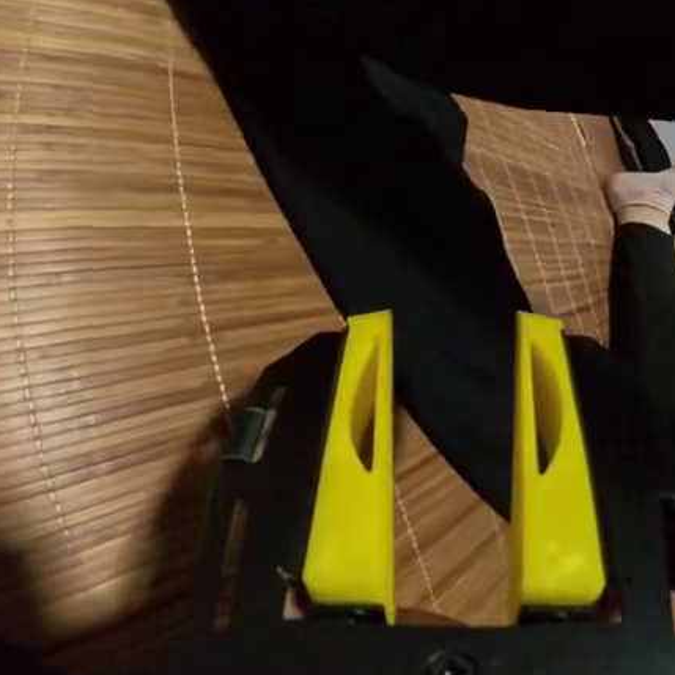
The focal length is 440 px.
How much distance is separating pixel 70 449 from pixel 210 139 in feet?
0.552

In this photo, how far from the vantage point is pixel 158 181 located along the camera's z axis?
206mm

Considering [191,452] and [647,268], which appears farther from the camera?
[647,268]

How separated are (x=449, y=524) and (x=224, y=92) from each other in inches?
11.91

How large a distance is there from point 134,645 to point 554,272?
1.715 feet

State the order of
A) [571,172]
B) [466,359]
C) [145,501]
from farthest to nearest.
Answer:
[571,172] → [466,359] → [145,501]

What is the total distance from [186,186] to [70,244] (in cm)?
6.7

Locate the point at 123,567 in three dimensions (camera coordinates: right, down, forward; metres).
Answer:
(-0.088, 0.087, 0.155)

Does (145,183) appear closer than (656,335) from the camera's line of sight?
Yes

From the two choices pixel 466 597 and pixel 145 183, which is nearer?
pixel 145 183

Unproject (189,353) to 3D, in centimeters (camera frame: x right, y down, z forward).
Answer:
(-6.7, 0.7, 19.8)

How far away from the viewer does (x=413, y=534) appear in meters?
0.249

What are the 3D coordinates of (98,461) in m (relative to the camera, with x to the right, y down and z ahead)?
(-0.095, 0.047, 0.162)

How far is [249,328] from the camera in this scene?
8.71 inches

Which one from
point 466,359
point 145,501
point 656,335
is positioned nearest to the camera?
point 145,501

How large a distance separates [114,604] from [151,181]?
0.182m

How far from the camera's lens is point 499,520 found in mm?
301

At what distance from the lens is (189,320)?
0.202 m

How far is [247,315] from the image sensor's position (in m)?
0.222

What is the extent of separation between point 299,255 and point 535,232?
348 mm

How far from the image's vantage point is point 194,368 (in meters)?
0.198

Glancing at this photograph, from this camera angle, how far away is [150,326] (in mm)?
190

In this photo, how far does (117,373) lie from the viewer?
0.176 meters
